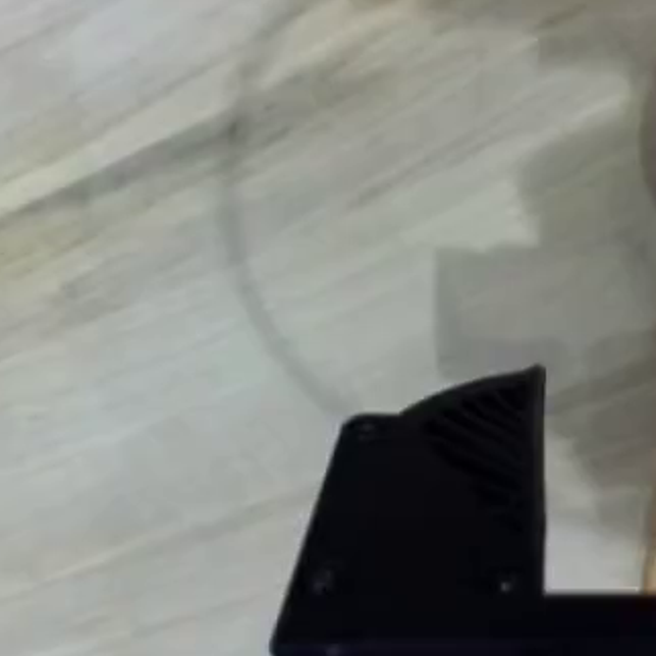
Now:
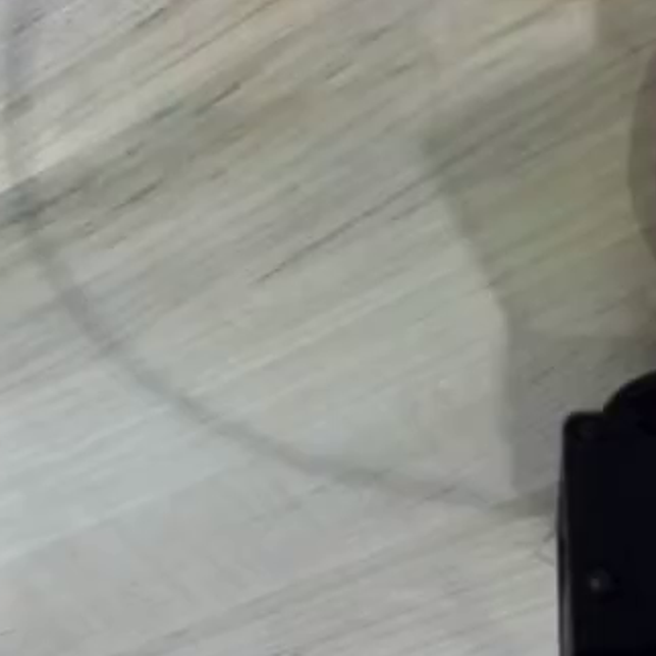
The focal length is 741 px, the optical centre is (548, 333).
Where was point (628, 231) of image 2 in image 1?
[622, 180]
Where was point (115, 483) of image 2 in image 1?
[221, 370]
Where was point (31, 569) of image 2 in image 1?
[147, 441]
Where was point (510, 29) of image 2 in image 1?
[540, 27]
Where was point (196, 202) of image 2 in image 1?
[309, 146]
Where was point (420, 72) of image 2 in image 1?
[475, 56]
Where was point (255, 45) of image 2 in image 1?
[362, 34]
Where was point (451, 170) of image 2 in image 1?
[493, 128]
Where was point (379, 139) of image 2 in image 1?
[443, 104]
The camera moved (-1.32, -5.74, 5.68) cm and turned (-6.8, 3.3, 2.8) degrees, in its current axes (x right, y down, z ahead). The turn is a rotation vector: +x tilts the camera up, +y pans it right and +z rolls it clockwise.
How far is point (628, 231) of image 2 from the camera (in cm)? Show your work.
Same point in image 1: (622, 180)
Lens distortion: small
Without the rotation = (622, 180) rotated by (6.8, -3.3, -2.8) degrees = (571, 84)
Disparity in y = 84 − 231 = -147 px
Pixels from centre = 84 − 333 = -249 px
Depth = (focal length × move down − pixels from centre × move ahead) / disparity = (741 × (-5.74) − (-249) × 5.68) / (-147) = (-4253.34 − (-1414.32)) / (-147) = -2839.02 / (-147) = 19.3 cm
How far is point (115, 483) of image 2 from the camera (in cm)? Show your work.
Same point in image 1: (221, 370)
Lens distortion: small
Without the rotation = (221, 370) rotated by (6.8, -3.3, -2.8) degrees = (169, 299)
Disparity in y = 299 − 483 = -184 px
Pixels from centre = 299 − 333 = -34 px
Depth = (focal length × move down − pixels from centre × move ahead) / disparity = (741 × (-5.74) − (-34) × 5.68) / (-184) = (-4253.34 − (-193.12)) / (-184) = -4060.22 / (-184) = 22.1 cm
